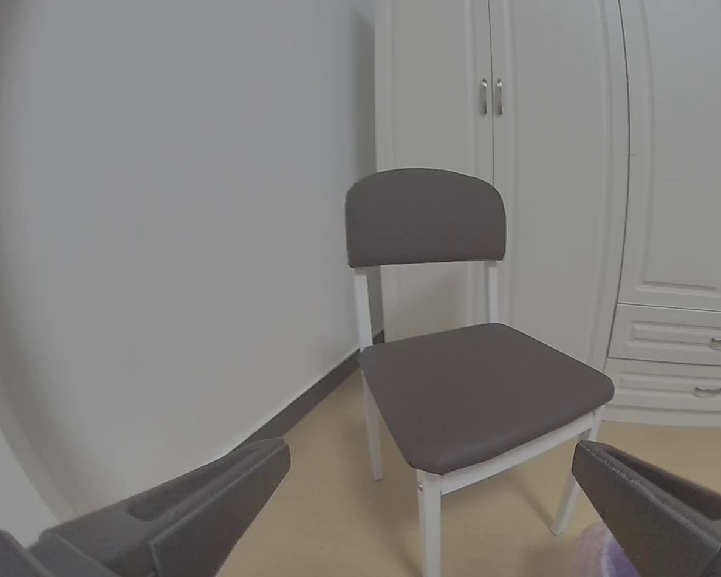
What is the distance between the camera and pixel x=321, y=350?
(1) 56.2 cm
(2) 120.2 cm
2

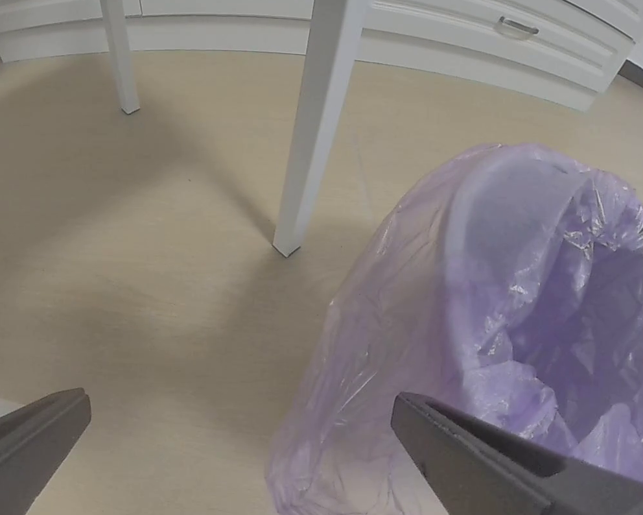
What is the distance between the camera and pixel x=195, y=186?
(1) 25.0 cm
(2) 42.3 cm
2

